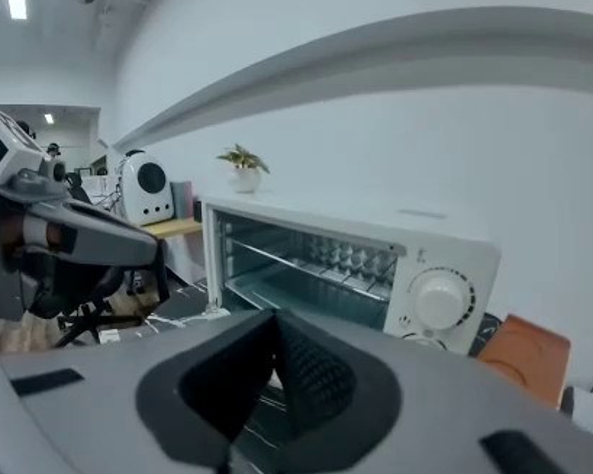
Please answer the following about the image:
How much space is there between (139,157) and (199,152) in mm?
403

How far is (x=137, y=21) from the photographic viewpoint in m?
1.517

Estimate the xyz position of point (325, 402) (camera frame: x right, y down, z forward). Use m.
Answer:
(0.011, 0.062, 0.075)

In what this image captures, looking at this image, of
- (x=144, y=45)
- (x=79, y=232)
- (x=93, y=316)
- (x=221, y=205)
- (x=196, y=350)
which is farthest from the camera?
(x=144, y=45)

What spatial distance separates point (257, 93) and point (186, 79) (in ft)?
1.871

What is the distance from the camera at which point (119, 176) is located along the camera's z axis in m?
1.001

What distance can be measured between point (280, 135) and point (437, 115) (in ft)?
2.075

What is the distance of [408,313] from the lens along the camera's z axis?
184 mm

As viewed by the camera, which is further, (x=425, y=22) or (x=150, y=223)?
(x=150, y=223)

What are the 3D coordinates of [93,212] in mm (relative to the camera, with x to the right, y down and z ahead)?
(-172, -15, 143)

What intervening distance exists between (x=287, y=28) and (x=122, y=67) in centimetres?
313.1

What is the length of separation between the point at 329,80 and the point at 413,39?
13.43 inches

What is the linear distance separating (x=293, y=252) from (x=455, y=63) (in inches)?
30.17

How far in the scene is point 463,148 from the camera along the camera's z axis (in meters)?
0.540

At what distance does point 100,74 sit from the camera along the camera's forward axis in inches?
78.94

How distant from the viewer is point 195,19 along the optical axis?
2.957 ft

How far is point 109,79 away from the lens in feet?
7.030

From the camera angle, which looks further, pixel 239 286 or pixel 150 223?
pixel 150 223

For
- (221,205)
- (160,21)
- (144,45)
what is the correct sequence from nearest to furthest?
(221,205)
(160,21)
(144,45)

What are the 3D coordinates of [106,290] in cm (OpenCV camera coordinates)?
(-99.7, 32.4, 93.6)

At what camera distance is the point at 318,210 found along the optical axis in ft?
0.772

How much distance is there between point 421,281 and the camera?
17.0 centimetres

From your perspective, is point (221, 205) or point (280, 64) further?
point (280, 64)
